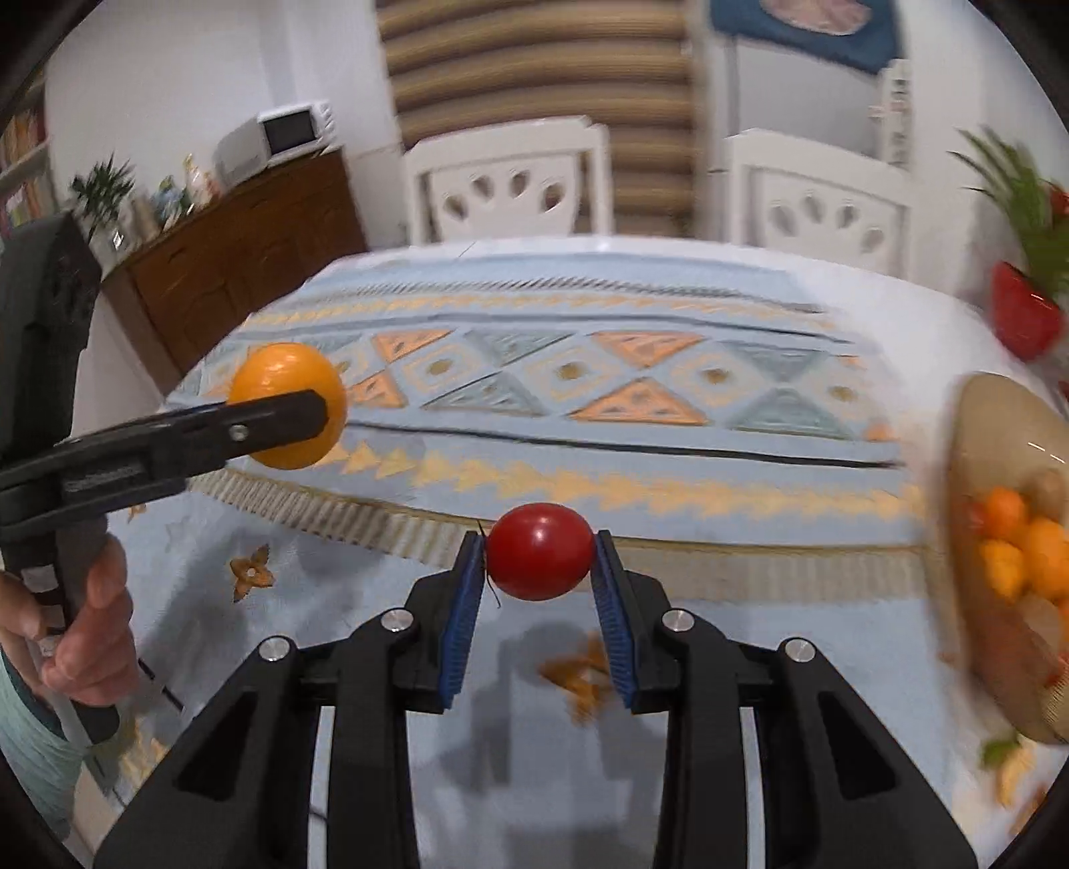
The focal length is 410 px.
**Question:** the small red tomato seen at (x=540, y=547) how wide
No need to be exact.
**Answer:** 3 cm

**Question:** Which is closest to the camera between the wooden sideboard and the small red tomato seen at (x=540, y=547)?
**Answer:** the small red tomato

**Question:** How far is the microwave from where the picture was taken? No need to be exact.
**Answer:** 103 cm

